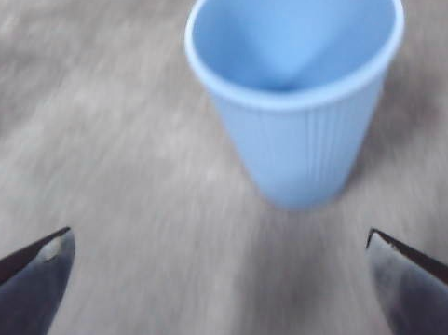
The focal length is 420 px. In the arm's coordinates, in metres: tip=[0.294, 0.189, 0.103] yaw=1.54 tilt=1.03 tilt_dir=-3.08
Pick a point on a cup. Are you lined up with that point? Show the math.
Cup: at (292, 38)
Where the gripper would land if lowered vertically: (248, 323)
Gap right in the image ~ 0.033 m
Gap up in the image ~ 0.113 m
Image right, in the arm's axes = (cos(yaw), sin(yaw)) = (cos(1.54), sin(1.54)) = (0.031, 1.000)
Image up, in the arm's axes = (-sin(yaw), cos(yaw)) = (-1.000, 0.031)
Move = gap right * image right + gap up * image up = 0.033 * (0.031, 1.000) + 0.113 * (-1.000, 0.031) = (-0.112, 0.037) m
New position = tip + move = (0.294, 0.189) + (-0.112, 0.037) = (0.182, 0.226) m
Distance to move = sqrt((-0.112)**2 + 0.037**2) = 0.118 m
Lined up (within 0.02 m)? 0.118 >= 0.02, so no
